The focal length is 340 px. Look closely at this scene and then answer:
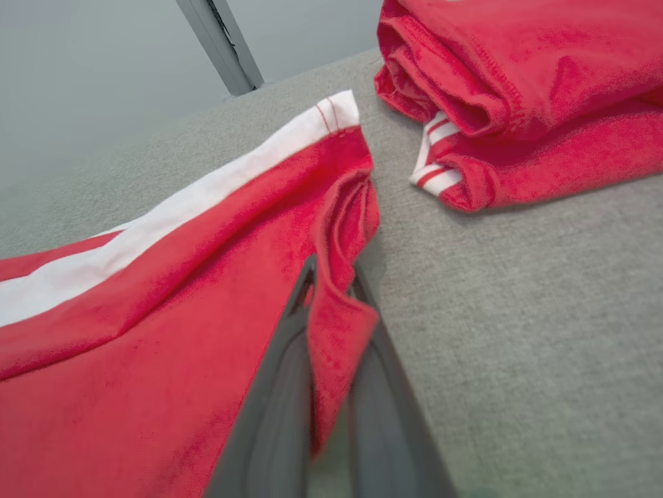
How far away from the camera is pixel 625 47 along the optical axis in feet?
0.397

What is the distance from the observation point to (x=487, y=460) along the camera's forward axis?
0.293ft

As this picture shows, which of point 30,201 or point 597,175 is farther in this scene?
point 30,201

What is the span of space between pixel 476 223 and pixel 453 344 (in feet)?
0.168

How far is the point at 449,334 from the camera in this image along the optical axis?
0.364 ft

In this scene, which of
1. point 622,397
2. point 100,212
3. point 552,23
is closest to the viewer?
point 622,397

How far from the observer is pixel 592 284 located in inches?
4.23

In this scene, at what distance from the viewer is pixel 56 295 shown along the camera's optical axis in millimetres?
155

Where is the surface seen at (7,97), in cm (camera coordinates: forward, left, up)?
(54.9, 55.0, 25.7)

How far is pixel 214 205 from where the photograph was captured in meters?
0.147

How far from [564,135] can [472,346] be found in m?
0.091

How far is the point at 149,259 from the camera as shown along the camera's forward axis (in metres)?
0.142

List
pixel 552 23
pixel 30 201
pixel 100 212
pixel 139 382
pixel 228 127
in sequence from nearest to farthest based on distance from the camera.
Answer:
pixel 139 382 < pixel 552 23 < pixel 100 212 < pixel 228 127 < pixel 30 201

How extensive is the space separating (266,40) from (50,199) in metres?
0.390

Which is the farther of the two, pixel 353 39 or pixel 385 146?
pixel 353 39

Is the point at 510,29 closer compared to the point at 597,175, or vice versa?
the point at 597,175

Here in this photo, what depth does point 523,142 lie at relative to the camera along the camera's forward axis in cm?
12.6

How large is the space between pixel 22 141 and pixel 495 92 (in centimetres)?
82.1

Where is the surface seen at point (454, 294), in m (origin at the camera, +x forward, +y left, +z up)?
(0.118, -0.043, -0.016)

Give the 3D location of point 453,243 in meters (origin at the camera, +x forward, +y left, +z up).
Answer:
(0.130, -0.047, 0.002)

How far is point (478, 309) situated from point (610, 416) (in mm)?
44

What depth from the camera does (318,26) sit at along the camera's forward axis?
19.56 inches
